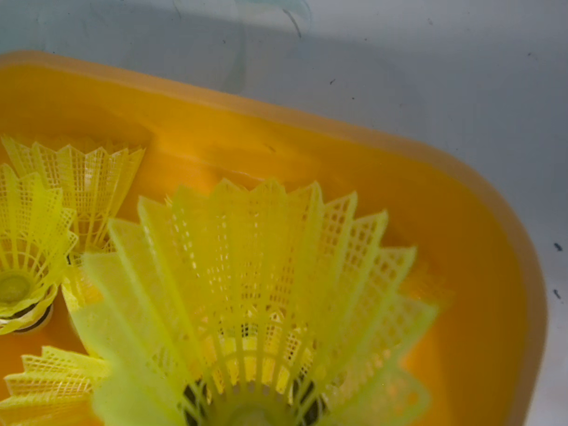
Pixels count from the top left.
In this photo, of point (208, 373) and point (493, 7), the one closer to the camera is point (208, 373).
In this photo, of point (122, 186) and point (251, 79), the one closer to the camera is point (122, 186).
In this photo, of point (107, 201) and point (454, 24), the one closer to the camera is point (107, 201).
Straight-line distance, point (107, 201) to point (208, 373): 10 cm.
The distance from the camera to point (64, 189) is 13 cm.
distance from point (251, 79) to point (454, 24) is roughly 11 cm
